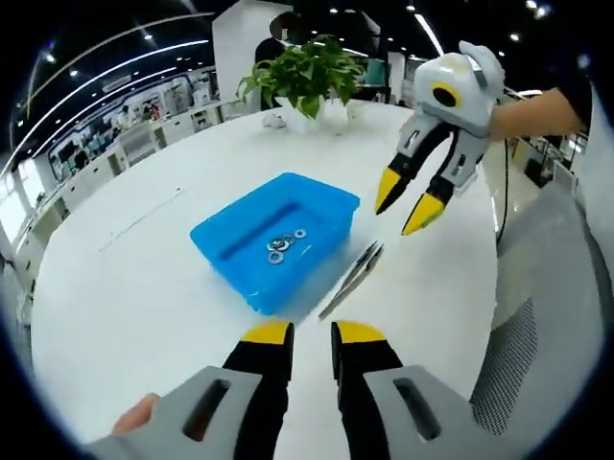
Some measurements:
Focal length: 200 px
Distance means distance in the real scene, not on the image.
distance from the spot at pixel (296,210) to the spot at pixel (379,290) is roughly 16.8 cm
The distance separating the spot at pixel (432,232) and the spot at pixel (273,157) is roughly 38.6 cm.
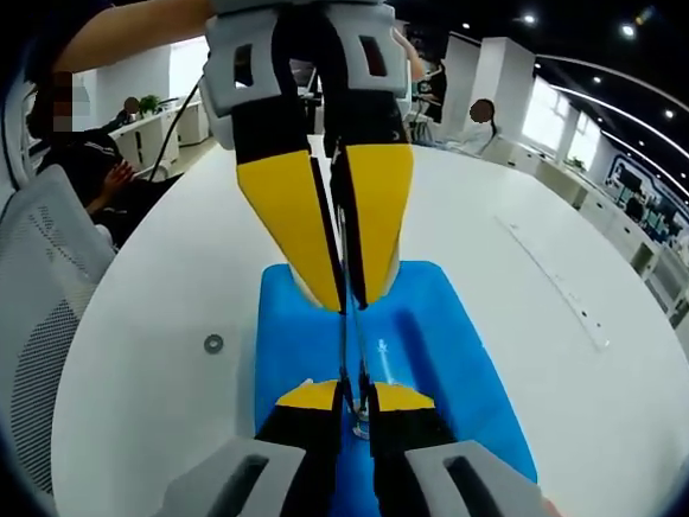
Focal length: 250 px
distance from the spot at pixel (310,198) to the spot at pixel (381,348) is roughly 14.0 cm
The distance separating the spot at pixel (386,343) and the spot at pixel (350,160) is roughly 14.5 cm.
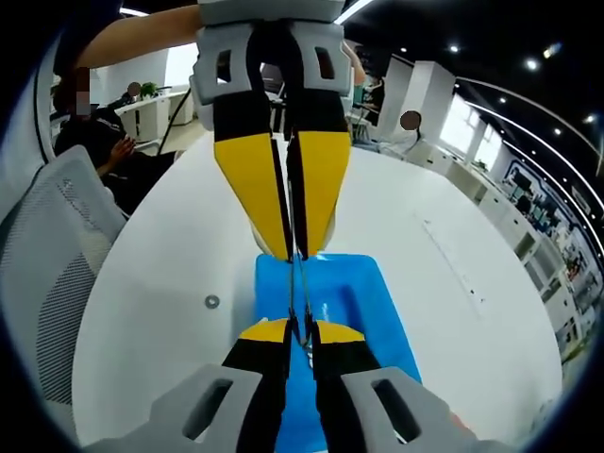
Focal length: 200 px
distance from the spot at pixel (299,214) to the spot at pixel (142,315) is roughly 20.3 cm
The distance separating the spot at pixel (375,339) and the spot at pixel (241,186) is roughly 18.7 cm.
